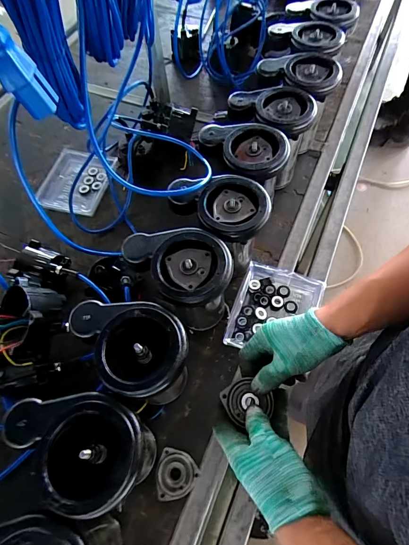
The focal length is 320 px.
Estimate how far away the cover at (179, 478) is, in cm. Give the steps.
Edge pixels: (170, 447), (170, 501)
True size: about 8.4 cm
Apparent size = 501 - 447 = 54 px
Distance from the camera = focal length * true size / apparent size = 320 * 8.4 / 54 = 49.8 cm
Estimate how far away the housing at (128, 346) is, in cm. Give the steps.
Edge pixels: (68, 329), (185, 329)
True size: about 16.1 cm
Apparent size = 185 - 68 = 117 px
Distance from the camera = focal length * true size / apparent size = 320 * 16.1 / 117 = 44.0 cm
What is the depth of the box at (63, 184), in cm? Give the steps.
Edge pixels: (37, 199), (116, 158)
True size: about 21.4 cm
Apparent size = sqrt((116 - 37)^2 + (199 - 158)^2) = 89 px
Distance from the camera = focal length * true size / apparent size = 320 * 21.4 / 89 = 76.9 cm
